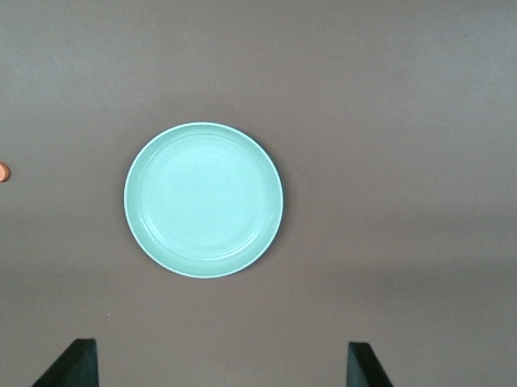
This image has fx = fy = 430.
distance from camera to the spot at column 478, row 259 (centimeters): 56.4
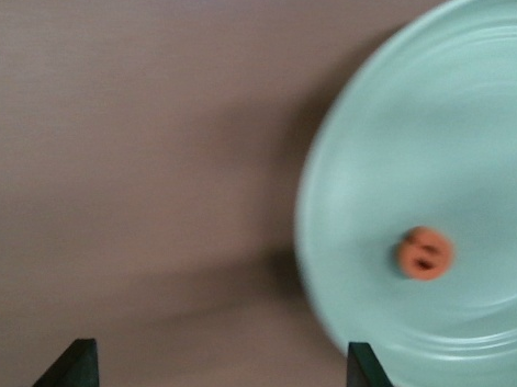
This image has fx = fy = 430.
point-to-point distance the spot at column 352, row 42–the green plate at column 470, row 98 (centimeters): 6.0
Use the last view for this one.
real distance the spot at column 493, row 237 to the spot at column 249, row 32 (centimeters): 15.6
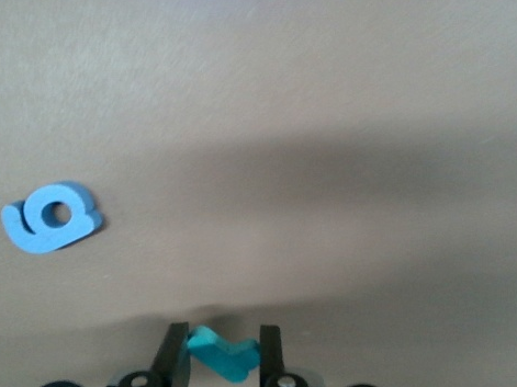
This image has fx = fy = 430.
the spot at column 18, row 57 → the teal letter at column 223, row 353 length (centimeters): 13.4
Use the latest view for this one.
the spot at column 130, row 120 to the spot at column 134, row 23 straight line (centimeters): 3.5
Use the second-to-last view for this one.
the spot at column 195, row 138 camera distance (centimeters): 19.8
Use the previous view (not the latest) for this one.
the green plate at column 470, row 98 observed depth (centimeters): 19.4
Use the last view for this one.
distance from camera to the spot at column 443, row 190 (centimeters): 17.0
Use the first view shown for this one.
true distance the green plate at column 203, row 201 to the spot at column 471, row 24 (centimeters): 39.5
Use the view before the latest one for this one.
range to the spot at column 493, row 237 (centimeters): 21.4
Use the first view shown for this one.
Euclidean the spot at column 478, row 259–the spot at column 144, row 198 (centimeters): 44.8
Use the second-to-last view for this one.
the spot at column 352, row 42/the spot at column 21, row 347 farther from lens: spot at column 21, row 347
